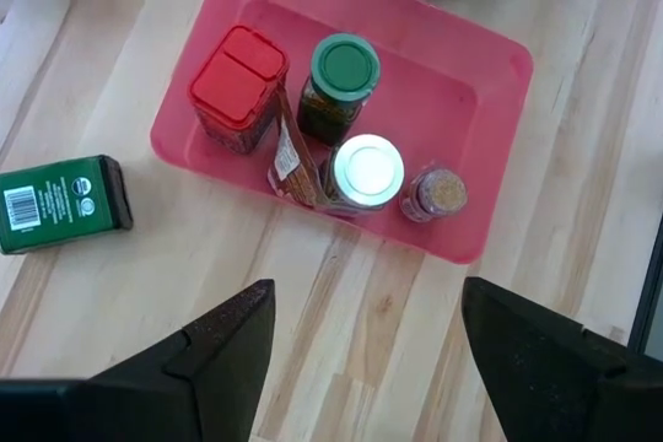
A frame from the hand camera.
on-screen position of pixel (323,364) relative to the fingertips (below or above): below
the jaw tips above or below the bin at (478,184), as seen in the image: below
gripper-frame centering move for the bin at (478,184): 11.2 cm to the right, then 2.8 cm down
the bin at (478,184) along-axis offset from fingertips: 23.5 cm
